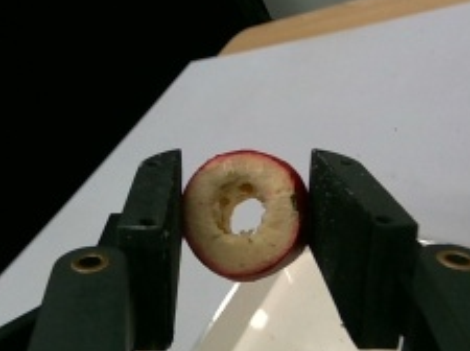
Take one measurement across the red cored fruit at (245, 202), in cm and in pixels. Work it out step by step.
Real size ≈ 2.6 cm
Edges: (245, 151), (245, 281)
Apparent size = 281 − 151 = 130 px
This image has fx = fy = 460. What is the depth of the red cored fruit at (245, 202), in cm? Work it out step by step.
Distance = focal length × real size / apparent size = 460 × 2.6 / 130 = 9.2 cm
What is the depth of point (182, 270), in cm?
31.7
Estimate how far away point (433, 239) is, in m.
0.217
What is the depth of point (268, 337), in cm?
23.0
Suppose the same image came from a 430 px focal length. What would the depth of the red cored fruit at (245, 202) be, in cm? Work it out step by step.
Distance = focal length × real size / apparent size = 430 × 2.6 / 130 = 8.6 cm
